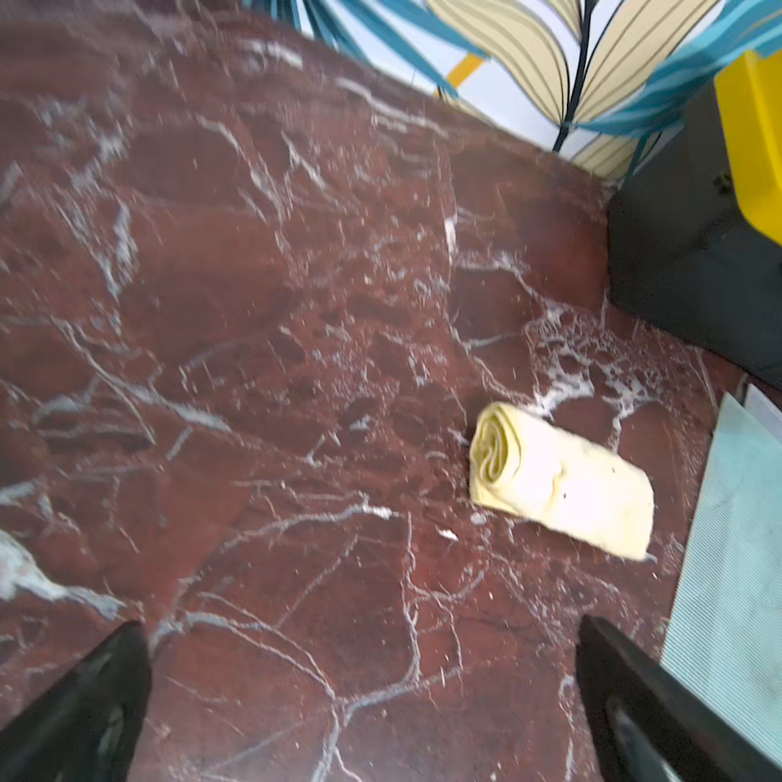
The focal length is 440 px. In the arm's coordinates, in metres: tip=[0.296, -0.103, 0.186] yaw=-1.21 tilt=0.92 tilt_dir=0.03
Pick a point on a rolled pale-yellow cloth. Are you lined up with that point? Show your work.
Rolled pale-yellow cloth: pixel (561, 479)
Spot straight below the gripper: (239, 602)
Offset right in the picture ≈ 0.205 m
Offset up in the picture ≈ 0.070 m
Picture right, in the arm's axes = (cos(yaw), sin(yaw)) = (cos(-1.21), sin(-1.21)) = (0.353, -0.936)
Picture up, in the arm's axes = (-sin(yaw), cos(yaw)) = (0.936, 0.353)
Move = offset right * picture right + offset up * picture up = 0.205 * (0.353, -0.936) + 0.070 * (0.936, 0.353) = (0.138, -0.167) m
New position = tip + move = (0.296, -0.103) + (0.138, -0.167) = (0.434, -0.270) m
Length of the move = sqrt(0.138^2 + (-0.167)^2) = 0.217 m
Lined up (within 0.02 m)? 0.217 >= 0.02, so no
